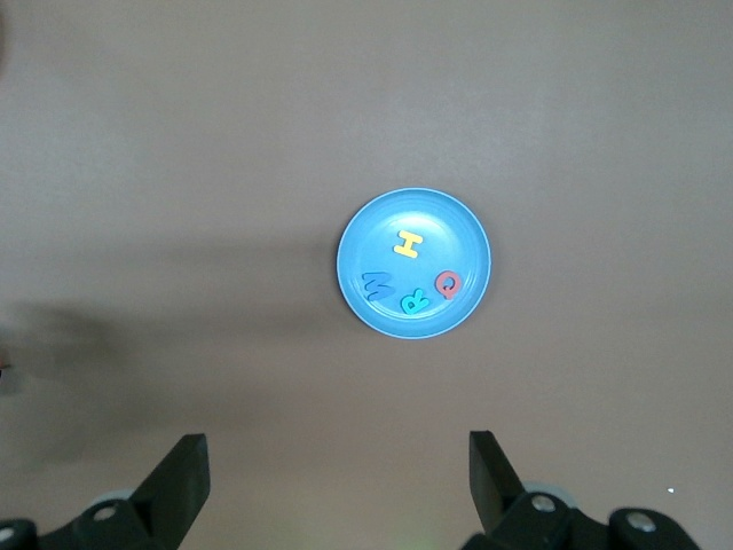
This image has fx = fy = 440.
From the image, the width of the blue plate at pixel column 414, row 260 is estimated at 0.197 meters.
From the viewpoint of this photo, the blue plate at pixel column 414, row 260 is 0.586 meters away.
